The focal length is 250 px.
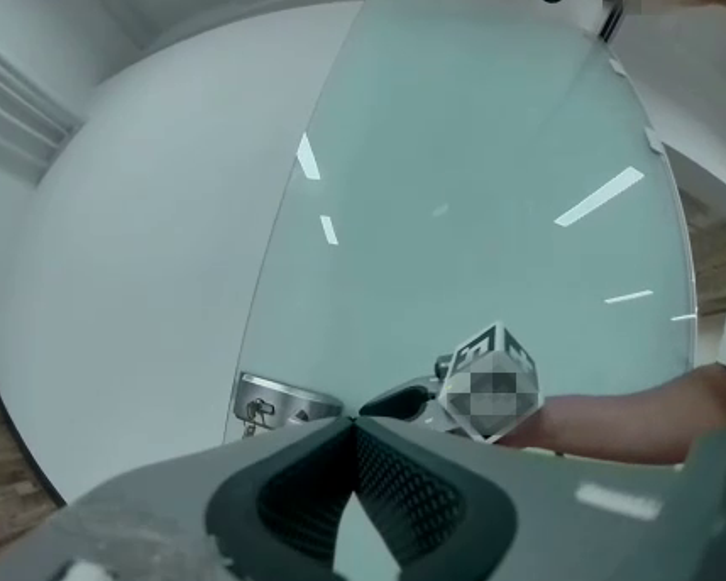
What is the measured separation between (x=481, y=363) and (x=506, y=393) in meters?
0.034

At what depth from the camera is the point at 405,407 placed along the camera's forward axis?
29.3 centimetres

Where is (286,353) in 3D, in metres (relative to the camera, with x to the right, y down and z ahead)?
(-0.119, 0.100, 0.386)

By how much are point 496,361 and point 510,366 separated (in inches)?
0.47

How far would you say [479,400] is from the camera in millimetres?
193

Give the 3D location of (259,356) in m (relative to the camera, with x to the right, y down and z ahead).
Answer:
(-0.166, 0.108, 0.388)

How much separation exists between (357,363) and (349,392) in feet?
0.150

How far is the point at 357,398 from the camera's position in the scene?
0.367 m

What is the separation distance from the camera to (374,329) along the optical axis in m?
0.384

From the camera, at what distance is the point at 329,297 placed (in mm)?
398

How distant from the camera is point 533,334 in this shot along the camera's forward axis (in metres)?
0.359

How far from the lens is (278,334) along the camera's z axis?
1.287 feet

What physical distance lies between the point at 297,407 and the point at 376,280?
22.6cm

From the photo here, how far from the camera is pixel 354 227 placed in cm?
41.5

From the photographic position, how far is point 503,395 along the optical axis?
18.8 centimetres

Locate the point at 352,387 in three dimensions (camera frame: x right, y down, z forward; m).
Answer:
(-0.014, 0.145, 0.371)
